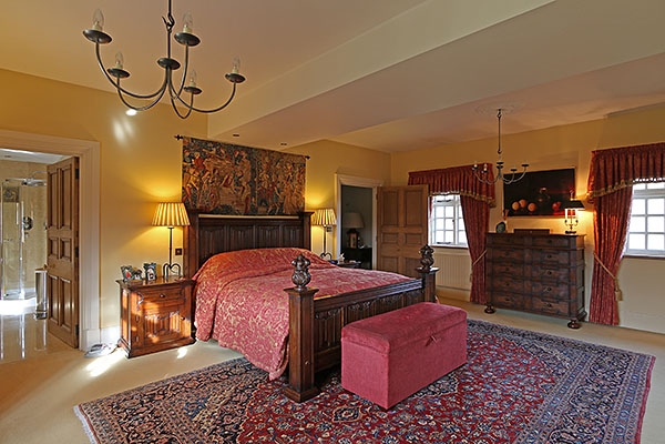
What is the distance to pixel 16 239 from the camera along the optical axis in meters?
6.27

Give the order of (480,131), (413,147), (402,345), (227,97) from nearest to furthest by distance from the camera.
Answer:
(402,345) < (227,97) < (480,131) < (413,147)

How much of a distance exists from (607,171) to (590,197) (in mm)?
366

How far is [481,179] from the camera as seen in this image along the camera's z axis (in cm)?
561

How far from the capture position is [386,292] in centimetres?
347

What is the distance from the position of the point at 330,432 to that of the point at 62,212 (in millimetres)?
3755

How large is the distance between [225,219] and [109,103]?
5.75 feet

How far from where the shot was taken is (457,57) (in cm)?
228

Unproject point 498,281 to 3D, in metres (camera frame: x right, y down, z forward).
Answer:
(2.36, 0.85, 5.07)

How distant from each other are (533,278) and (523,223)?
3.04ft

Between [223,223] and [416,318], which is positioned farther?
[223,223]

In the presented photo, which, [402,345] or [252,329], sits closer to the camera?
[402,345]

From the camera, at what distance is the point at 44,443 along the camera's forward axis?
2117 millimetres

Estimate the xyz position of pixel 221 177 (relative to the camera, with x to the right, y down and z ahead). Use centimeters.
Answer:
(-144, -58, 458)

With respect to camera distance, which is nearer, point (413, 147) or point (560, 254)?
point (560, 254)

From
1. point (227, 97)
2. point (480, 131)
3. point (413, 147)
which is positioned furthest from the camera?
point (413, 147)

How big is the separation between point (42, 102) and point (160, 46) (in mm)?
1587

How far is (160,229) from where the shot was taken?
4145 mm

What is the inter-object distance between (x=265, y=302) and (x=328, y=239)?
9.25ft

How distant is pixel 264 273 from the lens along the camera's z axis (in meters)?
4.02

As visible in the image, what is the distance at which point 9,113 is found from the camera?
3262mm

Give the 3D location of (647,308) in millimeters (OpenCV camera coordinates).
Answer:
(3834, 1044, 4320)

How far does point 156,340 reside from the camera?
3621 mm
